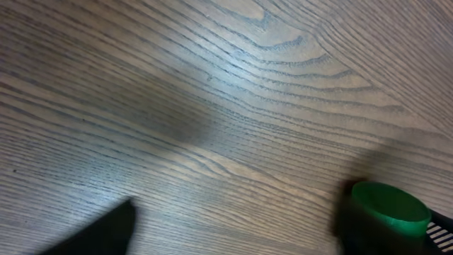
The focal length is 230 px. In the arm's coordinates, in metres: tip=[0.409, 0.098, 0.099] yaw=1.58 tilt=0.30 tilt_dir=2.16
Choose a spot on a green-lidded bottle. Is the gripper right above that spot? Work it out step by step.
Green-lidded bottle: pixel (389, 202)
Spot straight below the gripper: (195, 131)
Offset right in the picture ≈ 0.186 m
Offset up in the picture ≈ -0.076 m
Picture right, in the arm's axes = (cos(yaw), sin(yaw)) = (cos(1.58), sin(1.58)) = (-0.009, 1.000)
Picture up, in the arm's axes = (-sin(yaw), cos(yaw)) = (-1.000, -0.009)
Move = offset right * picture right + offset up * picture up = 0.186 * (-0.009, 1.000) + (-0.076) * (-1.000, -0.009) = (0.074, 0.187) m
Goal = tip + move = (0.409, 0.098) + (0.074, 0.187) = (0.483, 0.285) m
Distance to move = sqrt(0.074^2 + 0.187^2) = 0.201 m
Lined up (within 0.02 m)? 0.201 >= 0.02, so no
